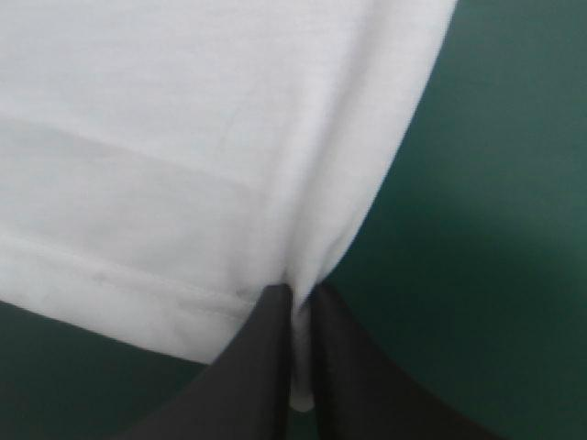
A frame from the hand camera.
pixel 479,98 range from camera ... 105 mm
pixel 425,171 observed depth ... 110 mm
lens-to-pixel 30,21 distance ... 118 mm
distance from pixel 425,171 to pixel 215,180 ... 53 mm
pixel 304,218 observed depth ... 115 mm
